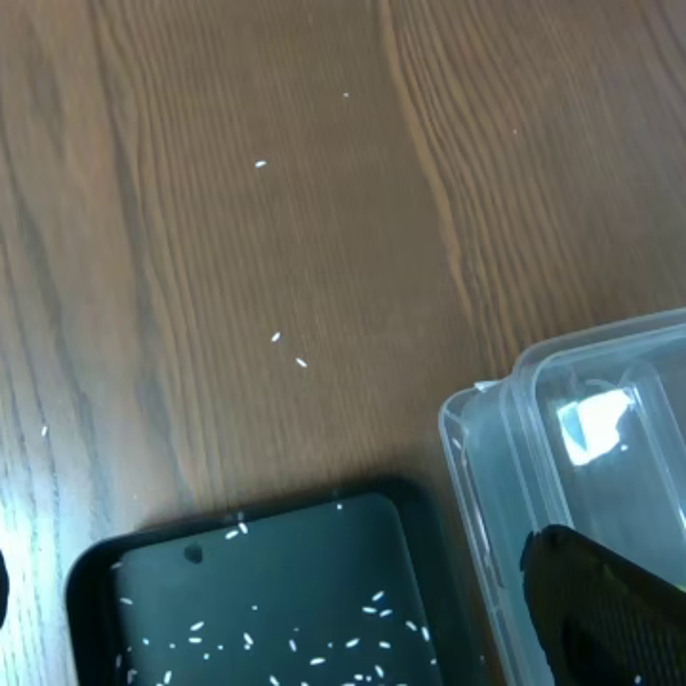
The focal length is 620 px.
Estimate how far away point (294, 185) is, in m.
0.383
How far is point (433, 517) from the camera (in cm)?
34.3
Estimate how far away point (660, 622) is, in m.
0.066
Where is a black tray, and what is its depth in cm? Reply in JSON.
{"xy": [223, 599], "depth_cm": 32.7}
